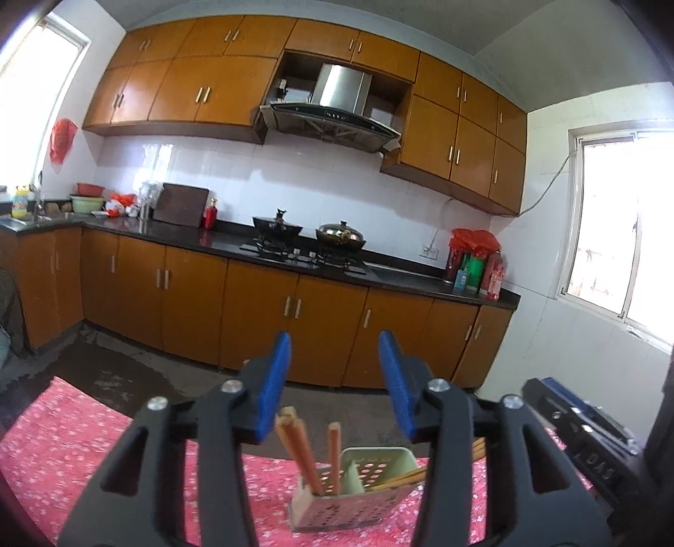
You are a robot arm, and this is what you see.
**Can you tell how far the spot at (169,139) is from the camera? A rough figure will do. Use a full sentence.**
Measured from the camera, the spot at (169,139) is 60 in away.

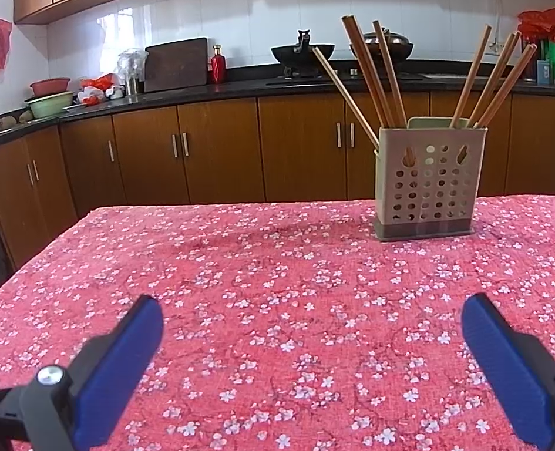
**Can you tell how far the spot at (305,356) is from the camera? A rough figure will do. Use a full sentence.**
Measured from the camera, the spot at (305,356) is 11 in away.

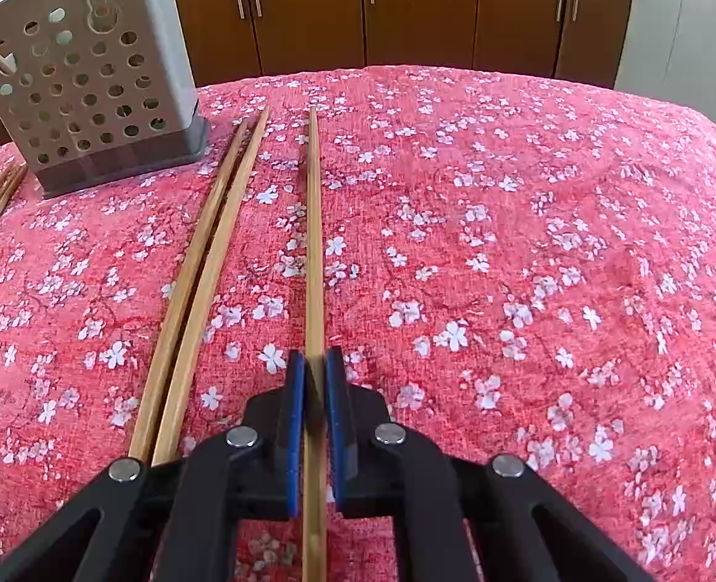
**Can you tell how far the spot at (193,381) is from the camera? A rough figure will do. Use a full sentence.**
Measured from the camera, the spot at (193,381) is 5 in away.

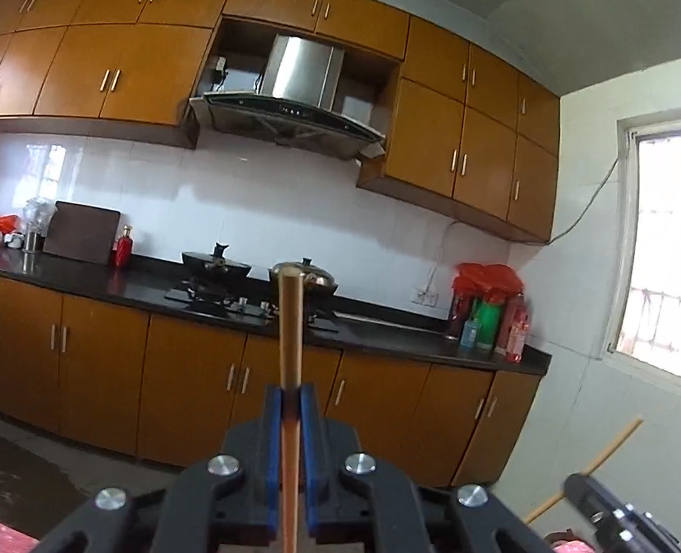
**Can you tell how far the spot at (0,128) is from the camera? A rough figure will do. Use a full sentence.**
Measured from the camera, the spot at (0,128) is 50 in away.

